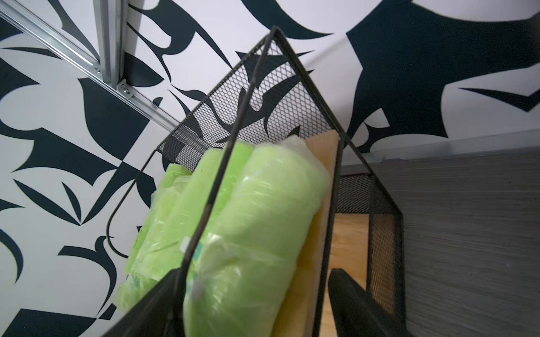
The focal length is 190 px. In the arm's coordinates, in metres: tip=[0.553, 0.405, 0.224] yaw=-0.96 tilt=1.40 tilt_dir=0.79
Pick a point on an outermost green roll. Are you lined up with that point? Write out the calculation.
Outermost green roll: pixel (248, 218)
Where the gripper would land if lowered vertically: (261, 277)
Offset right in the picture ≈ 0.010 m (measured in the arm's xy plane; from this camera angle, the point appears left of the landing spot)
Offset up in the picture ≈ 0.018 m
Picture right, in the arm's axes = (cos(yaw), sin(yaw)) = (cos(-0.96), sin(-0.96)) = (0.574, -0.819)
Picture up, in the arm's axes = (-sin(yaw), cos(yaw)) = (0.819, 0.574)
Move = offset right · picture right + offset up · picture up = 0.010 · (0.574, -0.819) + 0.018 · (0.819, 0.574) = (0.020, 0.002) m
New position = tip + move = (0.553, 0.405) + (0.020, 0.002) = (0.573, 0.407) m
Length of the move = √(0.020² + 0.002²) = 0.02010 m
Lined up (within 0.02 m)? 0.02010 ≥ 0.02, so no
